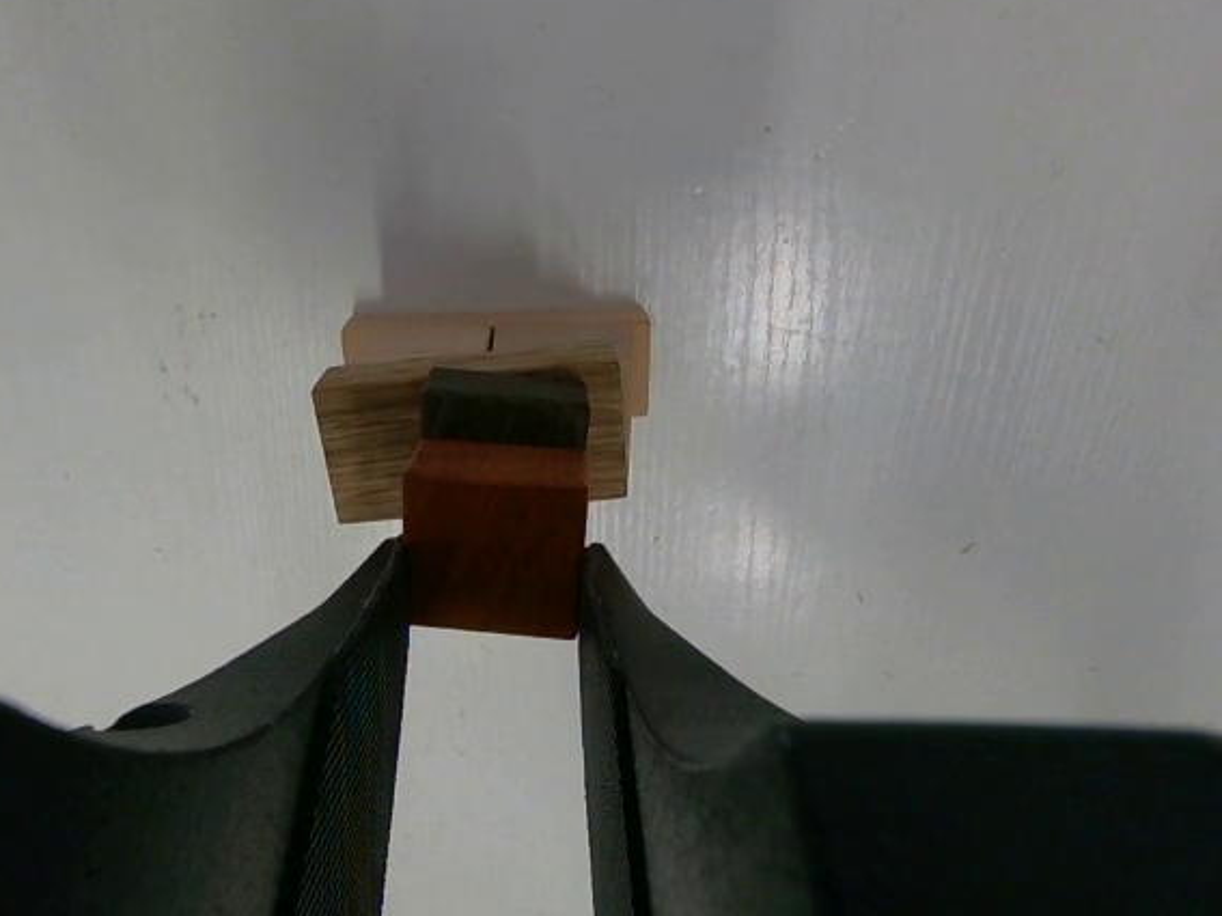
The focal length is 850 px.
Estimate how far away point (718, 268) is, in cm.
21.0
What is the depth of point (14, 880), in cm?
4.0
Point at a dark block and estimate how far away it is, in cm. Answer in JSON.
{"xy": [516, 408], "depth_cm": 15.0}
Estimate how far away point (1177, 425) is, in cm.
22.6
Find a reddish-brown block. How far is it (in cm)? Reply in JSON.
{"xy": [496, 526], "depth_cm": 13.9}
